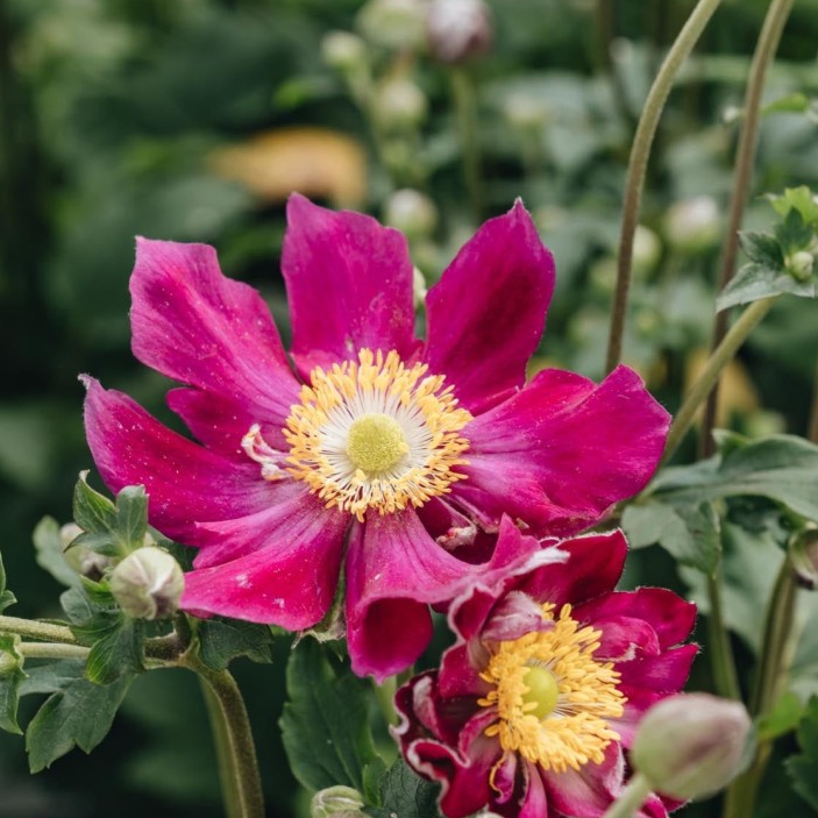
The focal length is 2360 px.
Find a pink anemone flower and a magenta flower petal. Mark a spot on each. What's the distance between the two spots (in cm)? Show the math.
Pink anemone flower: pixel (363, 425), depth ≈ 28.7 cm
Magenta flower petal: pixel (563, 450), depth ≈ 28.2 cm
Difference across the image ≈ 2.4 cm
Depth difference = 28.7 - 28.2 = 0.5 cm
Straight-line distance = √(difference across the image² + depth difference²) = √(2.4² + 0.5²) = 2.5 cm
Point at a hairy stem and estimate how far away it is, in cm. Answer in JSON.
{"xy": [644, 153], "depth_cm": 29.3}
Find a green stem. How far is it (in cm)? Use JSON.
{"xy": [749, 147], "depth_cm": 31.4}
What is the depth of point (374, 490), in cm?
28.8
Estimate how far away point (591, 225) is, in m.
0.402
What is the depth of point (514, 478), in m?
0.286
